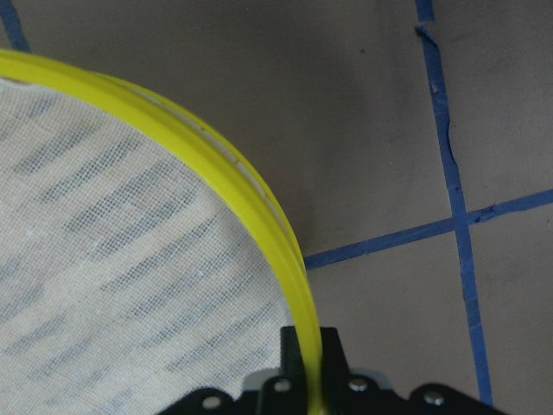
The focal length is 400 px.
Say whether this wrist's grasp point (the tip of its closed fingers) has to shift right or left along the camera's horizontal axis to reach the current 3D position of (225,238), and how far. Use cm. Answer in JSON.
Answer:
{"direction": "left", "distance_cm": 3.2}

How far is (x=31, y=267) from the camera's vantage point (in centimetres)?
15.4

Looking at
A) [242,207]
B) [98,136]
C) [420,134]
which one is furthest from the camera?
[420,134]

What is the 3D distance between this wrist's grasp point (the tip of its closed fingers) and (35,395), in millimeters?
117

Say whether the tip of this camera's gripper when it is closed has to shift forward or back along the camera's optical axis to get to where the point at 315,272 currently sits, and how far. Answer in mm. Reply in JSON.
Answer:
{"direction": "forward", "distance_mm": 121}

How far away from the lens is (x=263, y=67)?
248 millimetres

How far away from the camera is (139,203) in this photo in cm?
14.9

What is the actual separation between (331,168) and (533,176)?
0.464 ft

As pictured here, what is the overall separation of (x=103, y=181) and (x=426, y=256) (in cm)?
22.1

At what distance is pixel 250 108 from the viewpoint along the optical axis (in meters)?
0.25

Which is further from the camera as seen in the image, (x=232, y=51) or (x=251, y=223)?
(x=232, y=51)

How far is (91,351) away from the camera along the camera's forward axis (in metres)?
0.17

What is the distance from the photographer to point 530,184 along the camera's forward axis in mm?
277

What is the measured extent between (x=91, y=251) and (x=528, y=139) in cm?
27.4

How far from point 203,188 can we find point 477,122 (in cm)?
20.4

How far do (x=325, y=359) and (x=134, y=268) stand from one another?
0.08m

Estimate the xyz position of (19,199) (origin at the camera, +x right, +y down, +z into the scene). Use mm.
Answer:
(-94, -3, 146)

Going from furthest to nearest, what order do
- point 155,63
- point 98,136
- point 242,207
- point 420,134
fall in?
point 420,134 → point 155,63 → point 98,136 → point 242,207

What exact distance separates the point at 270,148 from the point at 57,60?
0.14 metres

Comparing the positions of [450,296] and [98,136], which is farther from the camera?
[450,296]

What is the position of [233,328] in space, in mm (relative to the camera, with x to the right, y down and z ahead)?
(-18, 49, 163)

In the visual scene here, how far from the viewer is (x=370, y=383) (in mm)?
114

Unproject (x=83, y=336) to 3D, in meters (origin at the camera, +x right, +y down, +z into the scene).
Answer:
(-0.080, 0.053, 0.165)

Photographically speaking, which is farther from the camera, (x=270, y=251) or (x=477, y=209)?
(x=477, y=209)

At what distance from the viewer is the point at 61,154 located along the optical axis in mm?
142

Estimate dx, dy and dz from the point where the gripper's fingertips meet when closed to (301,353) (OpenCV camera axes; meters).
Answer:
(-0.004, -0.009, -0.025)

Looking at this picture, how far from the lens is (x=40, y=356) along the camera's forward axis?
6.52 inches
